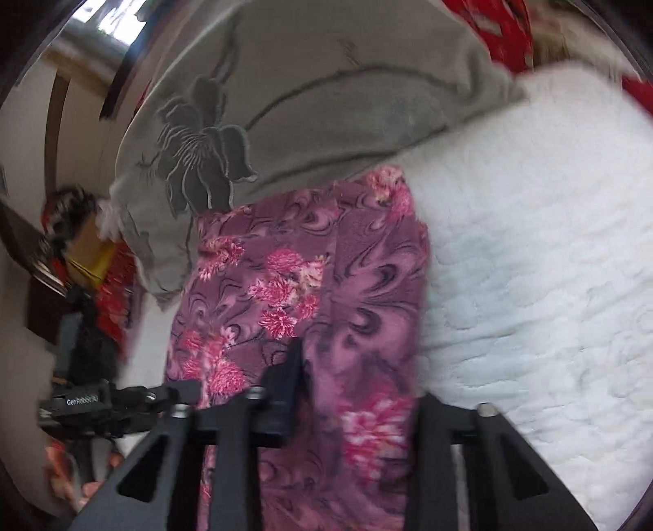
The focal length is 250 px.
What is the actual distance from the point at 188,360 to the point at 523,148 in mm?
270

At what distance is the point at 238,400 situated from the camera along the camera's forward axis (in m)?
0.07

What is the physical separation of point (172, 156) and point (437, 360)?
30.7cm

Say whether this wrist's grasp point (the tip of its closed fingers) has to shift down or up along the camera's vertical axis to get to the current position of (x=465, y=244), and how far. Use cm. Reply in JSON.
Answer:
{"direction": "up", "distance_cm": 5.5}

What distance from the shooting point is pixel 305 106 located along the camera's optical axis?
157 millimetres

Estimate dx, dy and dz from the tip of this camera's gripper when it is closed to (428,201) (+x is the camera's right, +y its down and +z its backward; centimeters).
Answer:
(6.2, -8.5, -1.8)

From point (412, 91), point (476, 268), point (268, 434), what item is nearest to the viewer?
point (268, 434)

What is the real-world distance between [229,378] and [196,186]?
0.21 metres

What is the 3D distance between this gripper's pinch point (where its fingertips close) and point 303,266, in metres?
0.05

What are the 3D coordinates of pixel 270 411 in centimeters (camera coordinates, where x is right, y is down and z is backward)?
(-1.9, 4.3, -7.2)

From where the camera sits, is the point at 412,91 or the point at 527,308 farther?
the point at 412,91

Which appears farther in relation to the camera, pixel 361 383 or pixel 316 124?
pixel 316 124

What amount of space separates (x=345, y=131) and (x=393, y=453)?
196 mm

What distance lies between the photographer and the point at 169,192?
0.25m

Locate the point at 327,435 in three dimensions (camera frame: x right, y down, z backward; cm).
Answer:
(-0.1, 5.4, -7.5)

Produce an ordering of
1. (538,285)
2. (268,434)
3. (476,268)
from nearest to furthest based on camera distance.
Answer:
(268,434), (538,285), (476,268)

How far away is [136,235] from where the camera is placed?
0.33 metres

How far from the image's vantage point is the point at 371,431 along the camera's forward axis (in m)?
0.07

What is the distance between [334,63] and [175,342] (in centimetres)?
23.5

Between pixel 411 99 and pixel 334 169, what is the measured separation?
8.6 centimetres

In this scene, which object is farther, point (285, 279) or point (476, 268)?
point (285, 279)

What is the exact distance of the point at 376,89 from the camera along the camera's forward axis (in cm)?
13.8

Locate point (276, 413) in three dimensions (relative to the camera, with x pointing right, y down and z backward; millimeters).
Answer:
(-17, 43, -70)

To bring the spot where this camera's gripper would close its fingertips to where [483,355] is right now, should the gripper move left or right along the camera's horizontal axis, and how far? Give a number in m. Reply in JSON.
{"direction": "right", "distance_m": 0.067}

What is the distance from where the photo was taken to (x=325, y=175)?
0.20m

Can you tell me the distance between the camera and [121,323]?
0.73 meters

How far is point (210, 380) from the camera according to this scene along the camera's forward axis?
13.0cm
